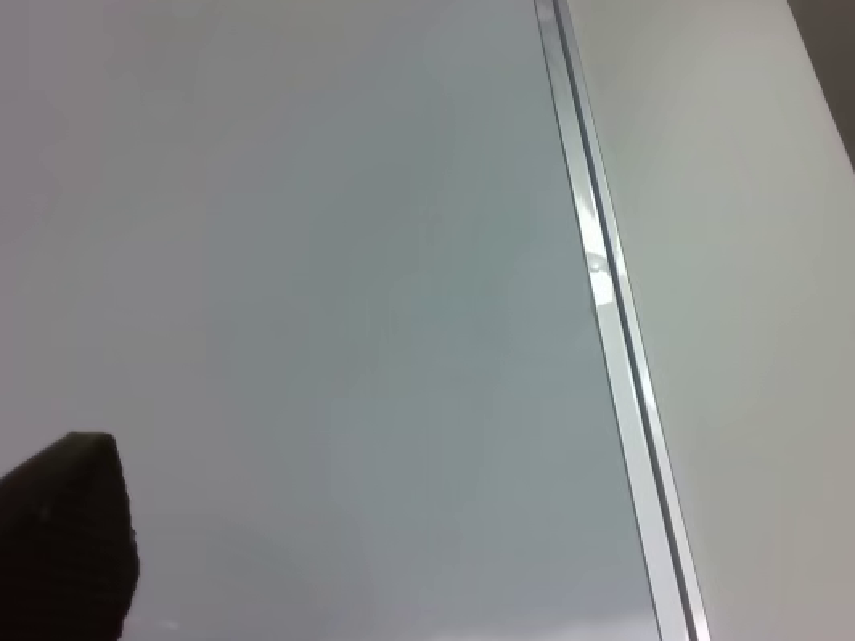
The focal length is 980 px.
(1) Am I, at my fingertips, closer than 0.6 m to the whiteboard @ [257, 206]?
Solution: Yes.
